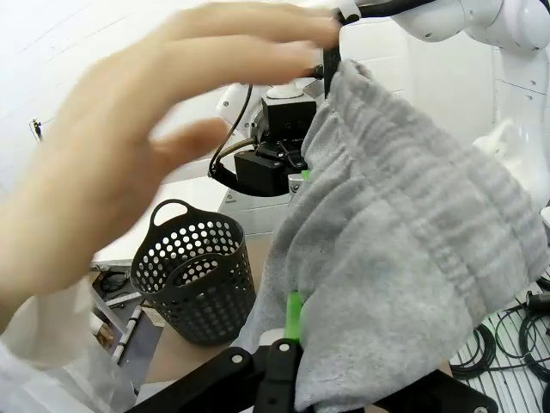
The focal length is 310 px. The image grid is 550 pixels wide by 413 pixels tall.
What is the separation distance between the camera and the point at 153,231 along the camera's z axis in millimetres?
662

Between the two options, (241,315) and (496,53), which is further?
(496,53)

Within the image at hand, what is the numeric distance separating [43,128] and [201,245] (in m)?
1.874

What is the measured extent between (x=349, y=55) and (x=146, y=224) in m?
1.298

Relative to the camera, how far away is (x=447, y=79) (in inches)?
56.18

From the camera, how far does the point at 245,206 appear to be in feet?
6.844

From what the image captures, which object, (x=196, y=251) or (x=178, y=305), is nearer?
(x=178, y=305)

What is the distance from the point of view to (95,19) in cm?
136.7

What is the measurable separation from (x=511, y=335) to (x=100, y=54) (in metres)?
2.224

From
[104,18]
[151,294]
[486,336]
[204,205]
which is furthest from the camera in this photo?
[104,18]

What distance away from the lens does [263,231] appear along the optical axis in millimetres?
2169

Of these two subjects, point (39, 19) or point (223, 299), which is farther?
point (39, 19)

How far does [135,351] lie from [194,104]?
1.579 metres

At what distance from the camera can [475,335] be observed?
23.18 inches

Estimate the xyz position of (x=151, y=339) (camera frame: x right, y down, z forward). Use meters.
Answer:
(-0.799, 0.845, 1.812)

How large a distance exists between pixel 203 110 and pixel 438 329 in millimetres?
1722

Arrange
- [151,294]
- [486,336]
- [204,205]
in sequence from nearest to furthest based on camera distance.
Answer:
[151,294] < [486,336] < [204,205]

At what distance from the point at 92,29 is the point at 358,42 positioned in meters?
1.539

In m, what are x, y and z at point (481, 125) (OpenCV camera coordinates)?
(1.251, -0.512, 1.526)

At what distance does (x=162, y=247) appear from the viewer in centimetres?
68.6

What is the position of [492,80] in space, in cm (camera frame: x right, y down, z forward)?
(128.2, -75.9, 138.0)

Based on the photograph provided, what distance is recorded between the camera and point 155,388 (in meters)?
0.517

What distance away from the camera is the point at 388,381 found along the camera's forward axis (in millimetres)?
73
